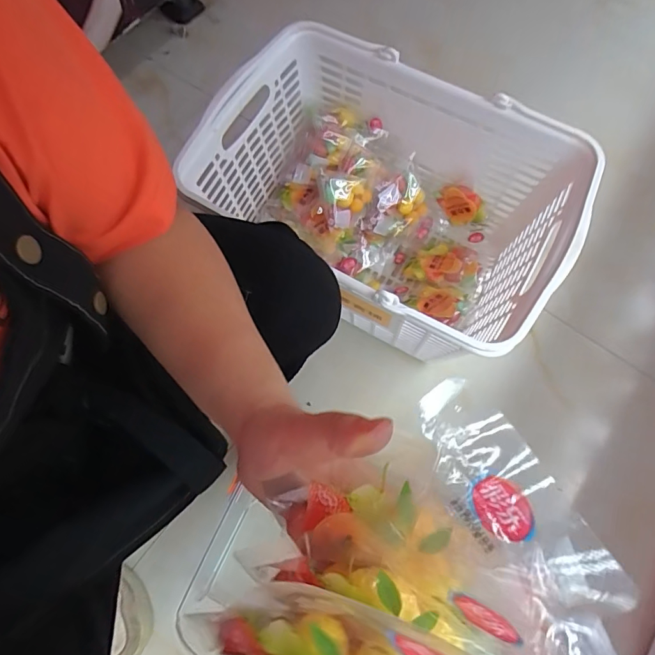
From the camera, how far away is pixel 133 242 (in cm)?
29.3

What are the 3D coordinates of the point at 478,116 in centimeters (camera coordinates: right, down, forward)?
(19.0, -26.5, 56.5)

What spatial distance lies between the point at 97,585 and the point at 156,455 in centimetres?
10.0

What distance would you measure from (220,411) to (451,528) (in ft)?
0.477

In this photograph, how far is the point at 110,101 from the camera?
0.251 m

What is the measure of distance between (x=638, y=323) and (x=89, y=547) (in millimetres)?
773

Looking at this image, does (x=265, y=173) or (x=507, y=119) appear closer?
(x=507, y=119)

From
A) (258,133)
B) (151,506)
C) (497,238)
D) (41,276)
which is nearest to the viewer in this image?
(41,276)

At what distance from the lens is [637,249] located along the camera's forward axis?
760 millimetres

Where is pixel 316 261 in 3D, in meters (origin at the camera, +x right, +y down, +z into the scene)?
(-0.009, -0.055, 0.377)

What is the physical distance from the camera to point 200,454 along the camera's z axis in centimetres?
38.8

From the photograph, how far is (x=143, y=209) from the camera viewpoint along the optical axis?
11.17 inches

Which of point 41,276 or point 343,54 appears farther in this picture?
point 343,54

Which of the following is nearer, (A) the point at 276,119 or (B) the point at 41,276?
(B) the point at 41,276

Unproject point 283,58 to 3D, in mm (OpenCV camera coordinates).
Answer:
(-59, -355, 593)

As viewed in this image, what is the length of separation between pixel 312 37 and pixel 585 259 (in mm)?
523

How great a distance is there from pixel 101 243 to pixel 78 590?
0.850 ft

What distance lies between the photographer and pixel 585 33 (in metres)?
1.087

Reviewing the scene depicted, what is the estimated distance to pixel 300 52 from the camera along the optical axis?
1.997 feet

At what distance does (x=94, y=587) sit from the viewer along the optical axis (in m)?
0.341

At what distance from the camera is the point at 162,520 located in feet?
1.238

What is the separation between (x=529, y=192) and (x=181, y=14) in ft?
2.520

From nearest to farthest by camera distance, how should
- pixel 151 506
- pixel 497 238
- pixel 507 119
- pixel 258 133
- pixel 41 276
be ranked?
1. pixel 41 276
2. pixel 151 506
3. pixel 507 119
4. pixel 258 133
5. pixel 497 238
